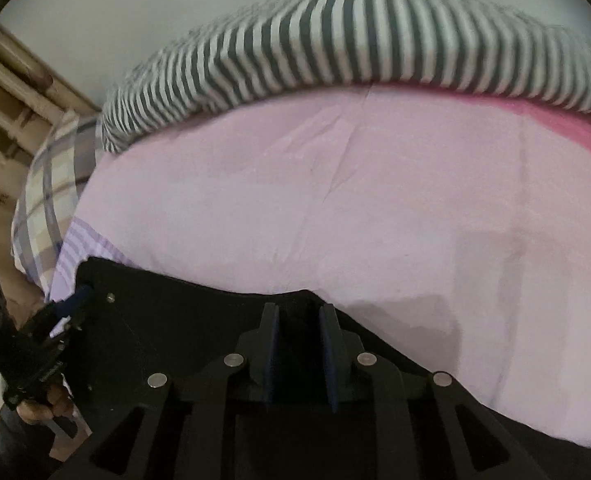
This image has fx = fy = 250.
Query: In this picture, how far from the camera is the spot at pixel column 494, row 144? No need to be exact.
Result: 13 centimeters
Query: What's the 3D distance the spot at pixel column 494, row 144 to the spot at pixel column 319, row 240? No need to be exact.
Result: 15 centimeters
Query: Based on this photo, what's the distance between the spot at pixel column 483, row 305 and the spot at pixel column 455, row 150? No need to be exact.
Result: 11 centimeters
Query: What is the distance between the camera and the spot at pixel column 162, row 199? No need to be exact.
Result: 25 centimeters
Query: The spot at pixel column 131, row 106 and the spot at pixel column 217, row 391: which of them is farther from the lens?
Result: the spot at pixel column 131, row 106
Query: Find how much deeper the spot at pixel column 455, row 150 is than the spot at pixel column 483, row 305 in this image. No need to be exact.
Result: 4 centimeters
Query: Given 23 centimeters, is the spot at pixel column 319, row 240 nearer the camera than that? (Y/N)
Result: Y
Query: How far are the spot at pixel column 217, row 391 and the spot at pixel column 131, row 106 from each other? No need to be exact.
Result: 37 centimeters
